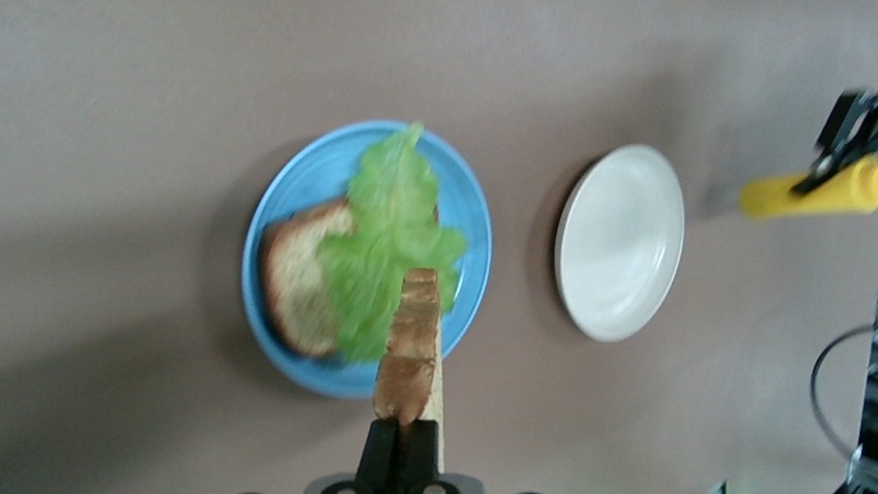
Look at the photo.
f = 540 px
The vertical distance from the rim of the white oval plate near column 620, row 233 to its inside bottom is 18 mm.
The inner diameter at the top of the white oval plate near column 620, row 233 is 187 mm.
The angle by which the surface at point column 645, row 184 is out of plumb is 68°.
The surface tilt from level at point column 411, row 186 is 19°.
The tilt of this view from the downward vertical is 36°.
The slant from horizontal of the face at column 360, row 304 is 38°.
